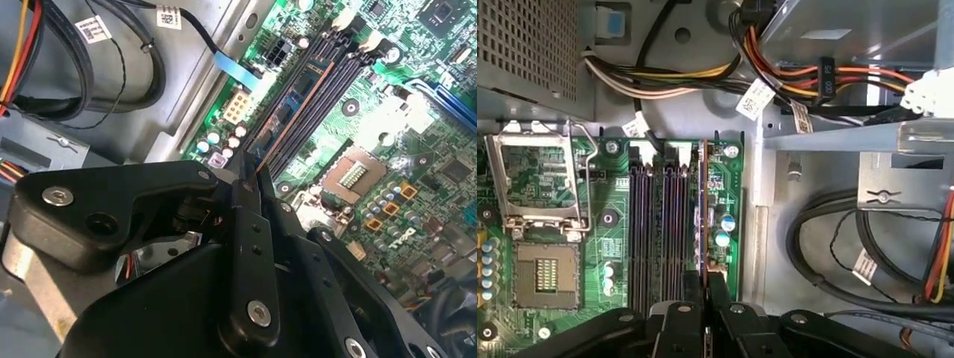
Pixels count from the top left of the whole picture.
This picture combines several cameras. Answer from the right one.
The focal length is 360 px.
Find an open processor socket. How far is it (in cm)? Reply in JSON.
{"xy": [544, 272], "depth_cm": 22.2}
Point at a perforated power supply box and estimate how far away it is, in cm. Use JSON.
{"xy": [501, 21], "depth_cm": 10.6}
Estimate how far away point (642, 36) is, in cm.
22.3
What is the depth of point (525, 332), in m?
0.225
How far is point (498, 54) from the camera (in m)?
0.104
